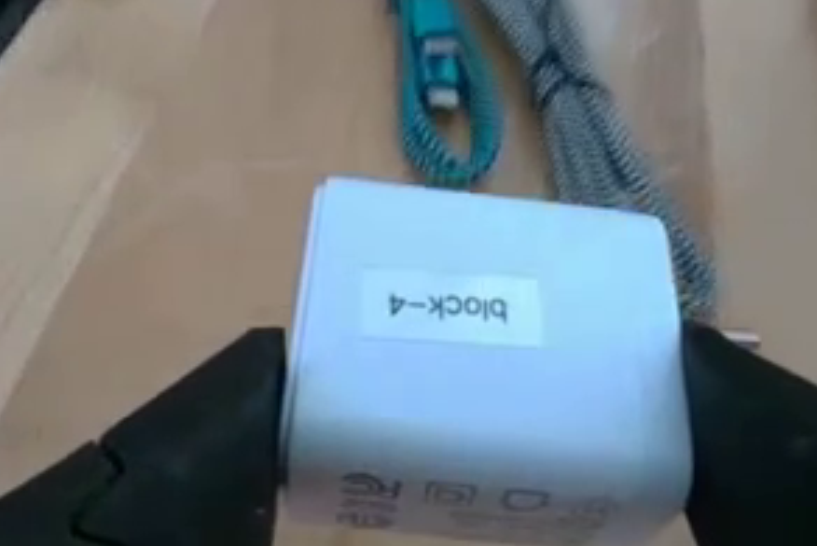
Looking at the charger at (482, 415), how wide is it?
1) 4.2cm 2) 6.0cm 3) 2.9cm 4) 2.0cm
Answer:
1
